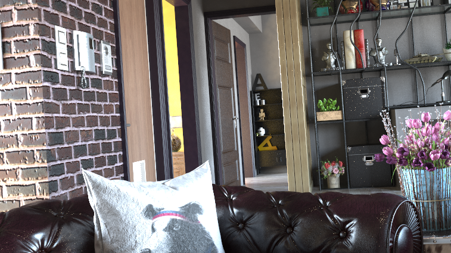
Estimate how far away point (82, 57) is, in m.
3.420
